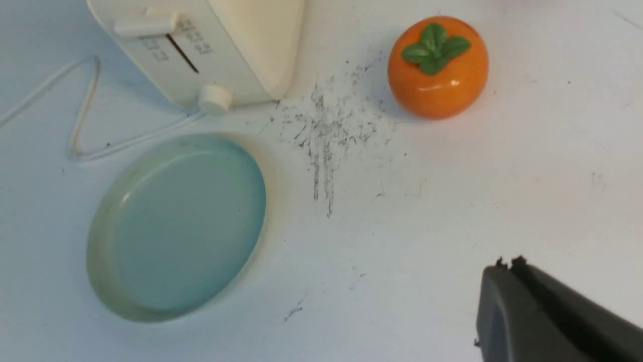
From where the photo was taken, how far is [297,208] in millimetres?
412

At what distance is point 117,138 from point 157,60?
162mm

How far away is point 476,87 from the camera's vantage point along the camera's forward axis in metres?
0.365

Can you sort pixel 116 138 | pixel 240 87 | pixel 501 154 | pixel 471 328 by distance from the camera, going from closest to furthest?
1. pixel 471 328
2. pixel 501 154
3. pixel 240 87
4. pixel 116 138

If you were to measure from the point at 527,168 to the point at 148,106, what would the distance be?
16.49 inches

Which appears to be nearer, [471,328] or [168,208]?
[471,328]

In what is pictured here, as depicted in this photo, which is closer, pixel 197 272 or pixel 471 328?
pixel 471 328

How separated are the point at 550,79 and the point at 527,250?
15.5 cm

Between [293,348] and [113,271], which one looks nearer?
[293,348]

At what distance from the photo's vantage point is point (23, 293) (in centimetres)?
46.8

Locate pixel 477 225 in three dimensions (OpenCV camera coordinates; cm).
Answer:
(11.4, 2.9, 35.4)

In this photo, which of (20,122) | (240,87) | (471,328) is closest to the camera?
(471,328)

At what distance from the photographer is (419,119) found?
0.414 metres

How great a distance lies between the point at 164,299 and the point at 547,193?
333 millimetres

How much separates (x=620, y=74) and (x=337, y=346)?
31.5cm

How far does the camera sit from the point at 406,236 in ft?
1.210

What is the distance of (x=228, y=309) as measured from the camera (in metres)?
0.388

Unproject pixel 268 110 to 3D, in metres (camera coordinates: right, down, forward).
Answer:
(-0.066, -0.082, 0.477)

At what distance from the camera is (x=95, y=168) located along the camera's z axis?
0.519m

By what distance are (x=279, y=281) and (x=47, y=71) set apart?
0.499m

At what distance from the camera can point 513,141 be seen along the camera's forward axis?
376mm

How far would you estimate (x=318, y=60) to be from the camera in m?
0.486

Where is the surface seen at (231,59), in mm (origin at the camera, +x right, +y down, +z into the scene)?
(-86, -113, 398)
